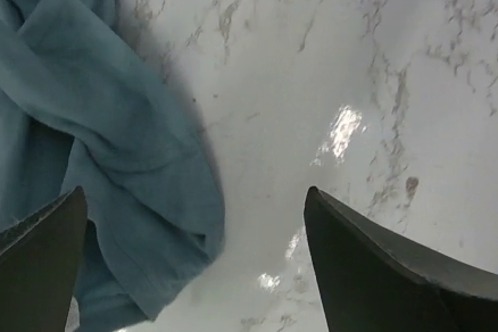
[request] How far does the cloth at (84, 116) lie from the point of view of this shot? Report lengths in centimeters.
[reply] The distance between the lens and the cloth is 36.5 cm.
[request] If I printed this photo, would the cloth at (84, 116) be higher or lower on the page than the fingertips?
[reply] The cloth at (84, 116) is higher in the photo.
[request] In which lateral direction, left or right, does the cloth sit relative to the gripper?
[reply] Compared with the jaws, the cloth is off to the left.
